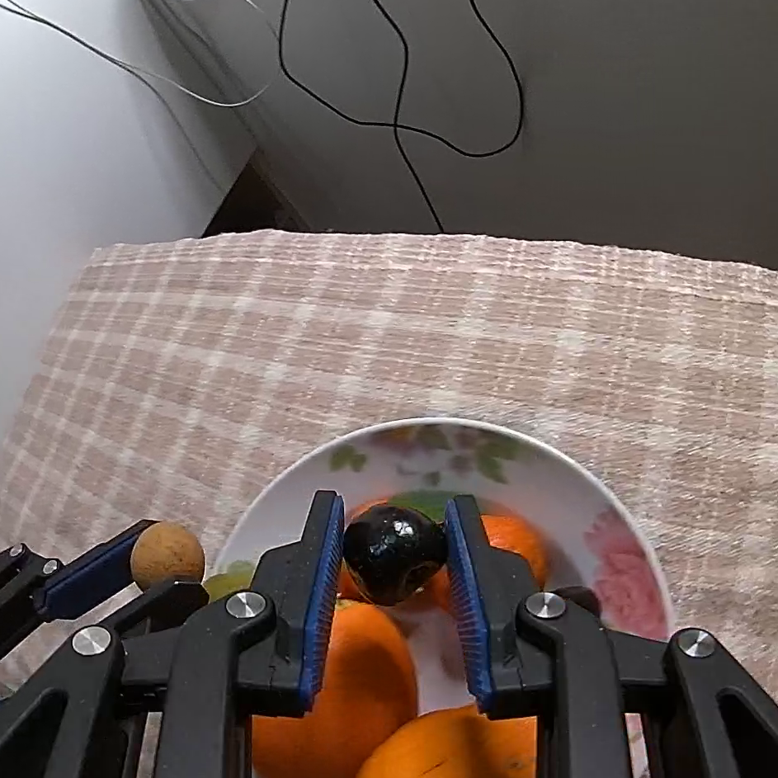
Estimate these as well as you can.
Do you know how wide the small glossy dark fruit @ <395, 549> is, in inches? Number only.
1.0
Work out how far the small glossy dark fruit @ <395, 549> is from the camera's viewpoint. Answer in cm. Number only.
11.9
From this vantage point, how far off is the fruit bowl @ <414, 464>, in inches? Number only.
7.5
